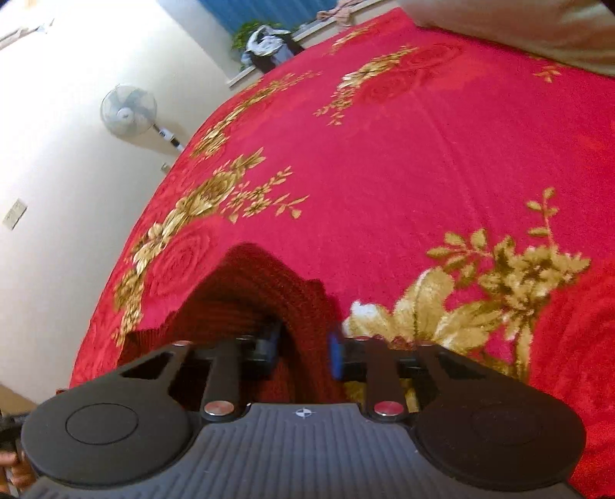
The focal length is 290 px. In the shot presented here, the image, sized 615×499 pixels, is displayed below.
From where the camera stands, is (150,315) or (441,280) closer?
(441,280)

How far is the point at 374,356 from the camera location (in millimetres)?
86

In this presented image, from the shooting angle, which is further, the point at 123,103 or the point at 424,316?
the point at 123,103

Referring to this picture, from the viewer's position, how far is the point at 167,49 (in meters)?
1.440

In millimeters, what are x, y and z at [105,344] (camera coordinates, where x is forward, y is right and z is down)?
(501, -438, 192)

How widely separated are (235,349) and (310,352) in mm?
54

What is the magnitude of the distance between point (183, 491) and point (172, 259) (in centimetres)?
52.9

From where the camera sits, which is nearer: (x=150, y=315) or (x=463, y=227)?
(x=463, y=227)

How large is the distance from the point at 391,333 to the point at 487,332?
6.9 centimetres

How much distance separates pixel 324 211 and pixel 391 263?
0.116m

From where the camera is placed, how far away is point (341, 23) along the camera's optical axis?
129.4cm

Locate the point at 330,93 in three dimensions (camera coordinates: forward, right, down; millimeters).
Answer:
(561, 56, -361)

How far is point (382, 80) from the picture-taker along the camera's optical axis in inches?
18.38

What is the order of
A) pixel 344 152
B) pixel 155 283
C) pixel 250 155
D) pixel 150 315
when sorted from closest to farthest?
pixel 344 152, pixel 150 315, pixel 155 283, pixel 250 155

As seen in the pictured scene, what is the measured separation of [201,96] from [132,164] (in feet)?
2.367

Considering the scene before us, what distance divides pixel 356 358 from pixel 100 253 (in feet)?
6.172

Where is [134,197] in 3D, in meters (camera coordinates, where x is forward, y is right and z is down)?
(1.773, -1.214, -0.432)

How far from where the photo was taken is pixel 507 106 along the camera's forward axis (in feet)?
0.820

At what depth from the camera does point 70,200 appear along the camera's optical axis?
132.4 centimetres

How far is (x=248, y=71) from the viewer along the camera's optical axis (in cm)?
165.4

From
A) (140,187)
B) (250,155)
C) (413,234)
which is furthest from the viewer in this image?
(140,187)

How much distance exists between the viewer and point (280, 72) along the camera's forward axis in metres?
1.063

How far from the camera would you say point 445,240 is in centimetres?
21.0
